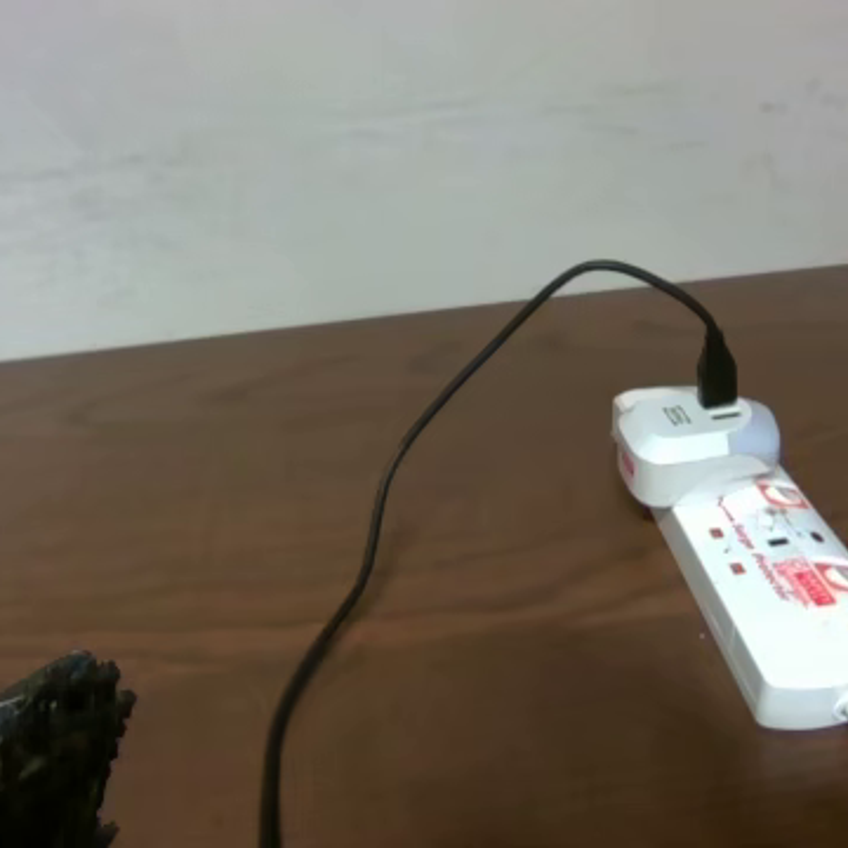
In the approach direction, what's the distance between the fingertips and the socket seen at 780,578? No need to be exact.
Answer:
17 centimetres
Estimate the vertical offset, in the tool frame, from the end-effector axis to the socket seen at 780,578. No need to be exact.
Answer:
Down by 11 centimetres
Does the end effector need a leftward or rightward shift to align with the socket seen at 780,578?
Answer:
Right
